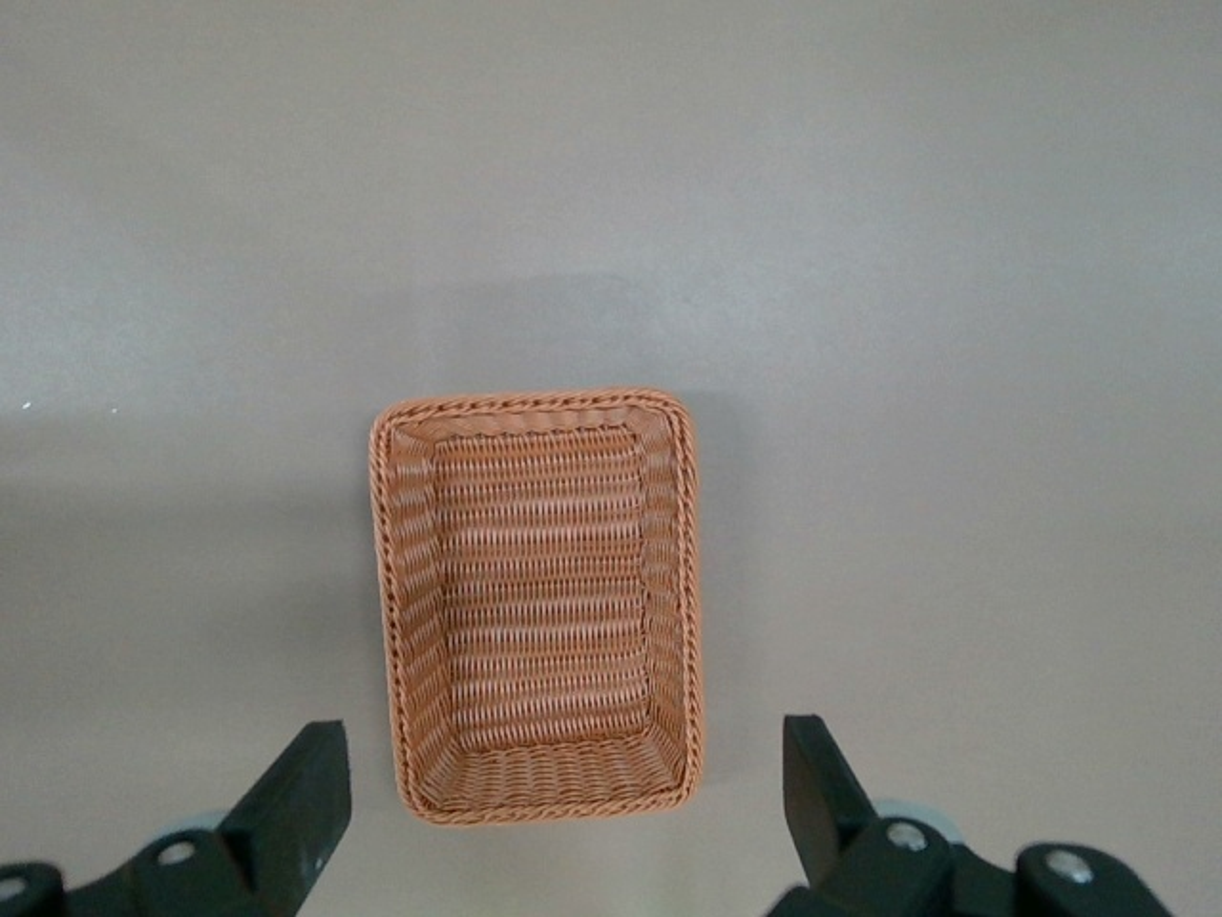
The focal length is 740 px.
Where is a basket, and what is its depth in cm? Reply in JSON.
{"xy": [537, 514], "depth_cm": 61.5}
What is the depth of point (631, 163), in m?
0.59
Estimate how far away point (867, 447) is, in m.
0.62
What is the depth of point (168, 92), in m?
0.57
